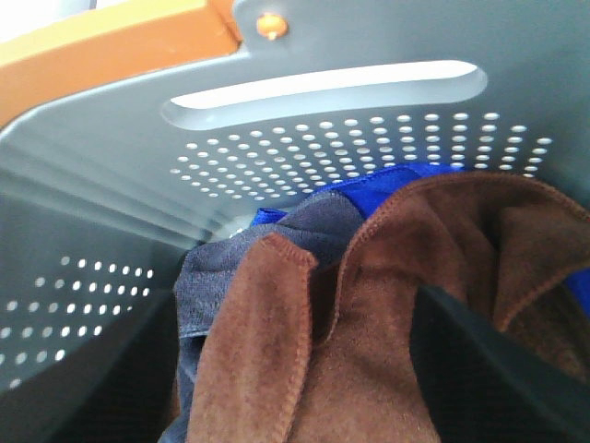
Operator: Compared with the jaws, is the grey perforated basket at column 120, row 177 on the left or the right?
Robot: Left.
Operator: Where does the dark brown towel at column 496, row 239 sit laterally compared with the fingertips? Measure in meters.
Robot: Right: 0.089 meters.
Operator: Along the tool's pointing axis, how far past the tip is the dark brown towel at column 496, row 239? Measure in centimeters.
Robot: 7.7 centimeters.
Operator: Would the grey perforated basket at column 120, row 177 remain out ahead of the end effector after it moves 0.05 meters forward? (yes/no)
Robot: Yes.
